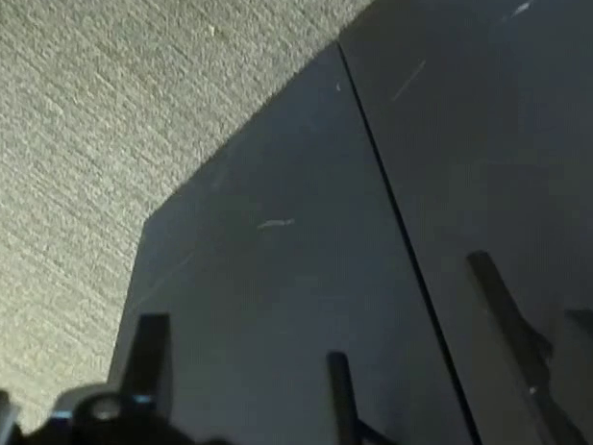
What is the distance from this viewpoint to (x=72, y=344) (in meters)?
1.075

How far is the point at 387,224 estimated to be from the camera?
44.1 cm

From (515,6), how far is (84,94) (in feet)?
1.805

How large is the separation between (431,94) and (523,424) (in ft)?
0.977

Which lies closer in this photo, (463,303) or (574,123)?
(463,303)

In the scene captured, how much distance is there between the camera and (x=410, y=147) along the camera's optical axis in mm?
486

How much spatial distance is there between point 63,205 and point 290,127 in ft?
1.369

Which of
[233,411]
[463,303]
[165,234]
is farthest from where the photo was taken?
[165,234]

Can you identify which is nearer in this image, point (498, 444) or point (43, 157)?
point (498, 444)

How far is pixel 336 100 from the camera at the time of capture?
0.643 m

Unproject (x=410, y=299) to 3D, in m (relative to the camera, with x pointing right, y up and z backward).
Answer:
(0.060, -0.041, -0.375)

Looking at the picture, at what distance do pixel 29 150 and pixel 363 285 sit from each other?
640 mm

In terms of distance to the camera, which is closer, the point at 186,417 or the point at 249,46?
the point at 186,417

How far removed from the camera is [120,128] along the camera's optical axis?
35.34 inches

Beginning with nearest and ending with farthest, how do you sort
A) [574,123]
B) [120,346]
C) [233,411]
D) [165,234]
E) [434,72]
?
[574,123], [233,411], [434,72], [120,346], [165,234]

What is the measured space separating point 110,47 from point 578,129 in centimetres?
62.4

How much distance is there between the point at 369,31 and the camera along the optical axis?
0.702m

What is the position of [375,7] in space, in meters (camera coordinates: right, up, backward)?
(0.078, 0.217, -0.736)

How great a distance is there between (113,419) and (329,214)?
40.6 centimetres

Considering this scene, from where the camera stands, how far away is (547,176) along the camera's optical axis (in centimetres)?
36.3

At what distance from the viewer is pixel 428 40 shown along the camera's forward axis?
1.910 feet

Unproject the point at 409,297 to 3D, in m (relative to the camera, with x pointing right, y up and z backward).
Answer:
(0.059, -0.040, -0.376)

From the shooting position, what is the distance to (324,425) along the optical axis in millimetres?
355
